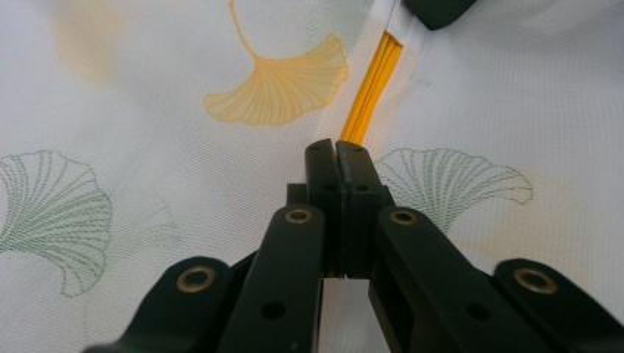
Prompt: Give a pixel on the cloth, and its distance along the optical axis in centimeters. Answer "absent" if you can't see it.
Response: column 183, row 169, 11.3 cm

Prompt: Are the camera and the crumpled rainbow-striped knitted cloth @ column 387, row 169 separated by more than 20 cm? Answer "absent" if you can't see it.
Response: absent

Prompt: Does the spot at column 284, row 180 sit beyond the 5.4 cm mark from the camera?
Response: Yes.

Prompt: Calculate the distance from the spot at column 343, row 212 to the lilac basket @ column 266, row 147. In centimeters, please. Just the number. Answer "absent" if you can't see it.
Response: absent

